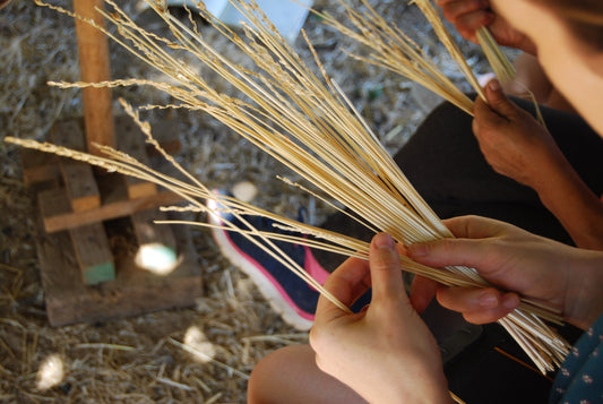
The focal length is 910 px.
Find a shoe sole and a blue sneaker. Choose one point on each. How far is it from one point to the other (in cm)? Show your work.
Shoe sole: pixel (259, 278), depth ≈ 124.7 cm
Blue sneaker: pixel (273, 269), depth ≈ 123.1 cm
Offset in the image plane ≈ 2.4 cm
Depth offset = 124.7 - 123.1 = 1.6 cm
Straight-line distance = √(offset in the image plane² + depth offset²) = √(2.4² + 1.6²) = 2.9 cm
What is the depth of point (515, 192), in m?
1.053
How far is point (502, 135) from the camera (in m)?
0.999
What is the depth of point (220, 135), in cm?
142.8
